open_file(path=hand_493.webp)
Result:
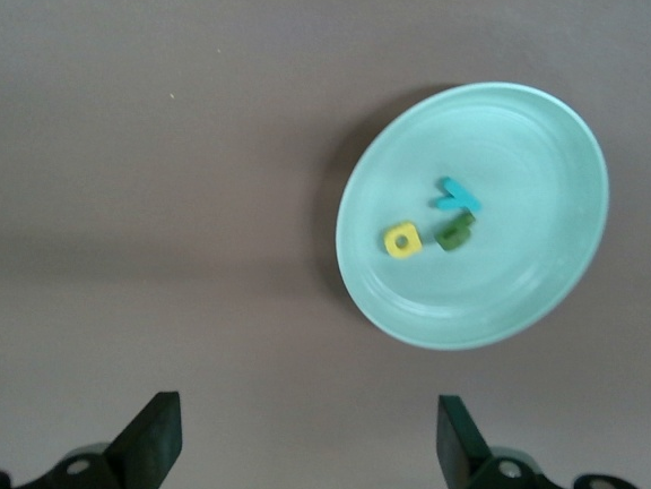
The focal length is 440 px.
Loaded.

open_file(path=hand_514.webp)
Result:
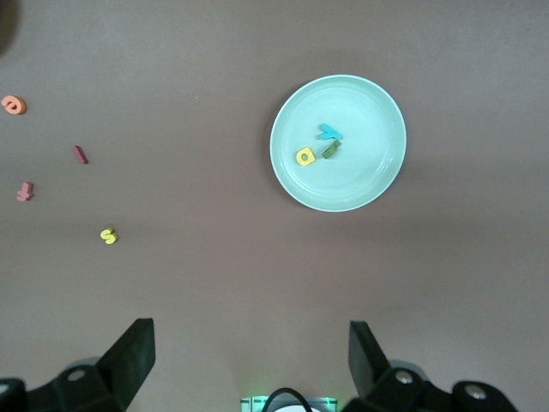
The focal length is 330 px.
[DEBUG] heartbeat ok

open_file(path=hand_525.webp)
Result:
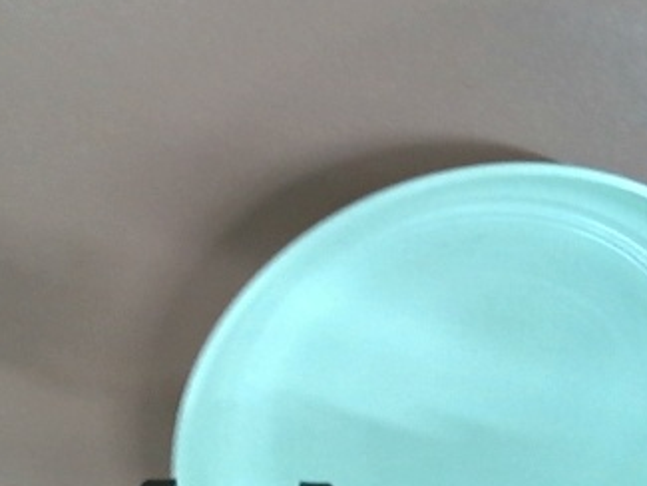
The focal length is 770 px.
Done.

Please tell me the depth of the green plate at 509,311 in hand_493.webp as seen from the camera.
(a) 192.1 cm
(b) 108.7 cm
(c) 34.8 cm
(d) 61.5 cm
(c)
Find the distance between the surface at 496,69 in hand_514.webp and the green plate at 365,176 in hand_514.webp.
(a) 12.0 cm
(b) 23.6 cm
(b)
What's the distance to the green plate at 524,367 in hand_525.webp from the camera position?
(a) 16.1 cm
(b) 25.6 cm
(b)
